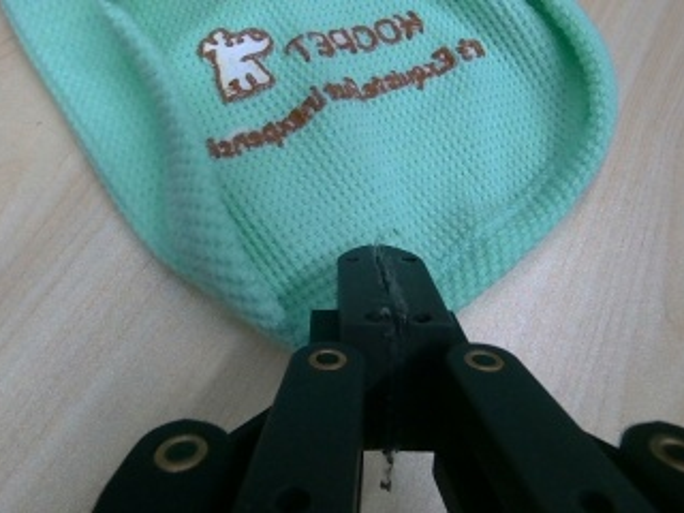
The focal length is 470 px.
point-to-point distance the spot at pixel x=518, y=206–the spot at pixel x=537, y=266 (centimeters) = 1.7
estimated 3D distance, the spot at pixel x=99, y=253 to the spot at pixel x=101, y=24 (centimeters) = 6.8
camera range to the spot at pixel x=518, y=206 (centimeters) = 12.8
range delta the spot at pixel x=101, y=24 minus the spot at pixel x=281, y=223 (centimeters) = 2.7
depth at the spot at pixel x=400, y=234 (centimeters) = 10.5
